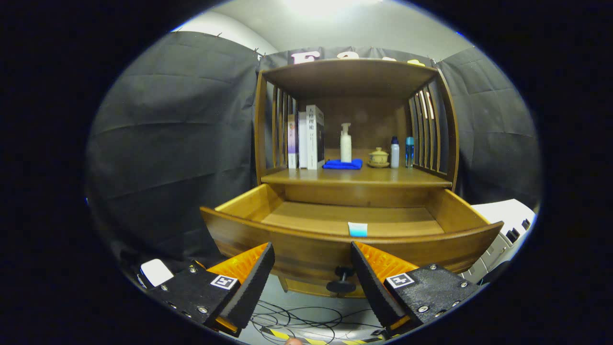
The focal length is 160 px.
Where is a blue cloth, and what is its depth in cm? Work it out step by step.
Position in the image: (333, 164)
Edge pixels: (324, 164), (362, 164)
Size in pixels = 362 - 324 = 38 px
True size ~ 13.9 cm
Depth = focal length * true size / size in pixels = 160 * 13.9 / 38 = 58.5 cm
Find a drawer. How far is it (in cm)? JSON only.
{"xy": [431, 230], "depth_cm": 27.6}
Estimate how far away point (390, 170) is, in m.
0.506
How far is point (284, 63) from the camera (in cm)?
103.4
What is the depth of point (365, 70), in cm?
33.6
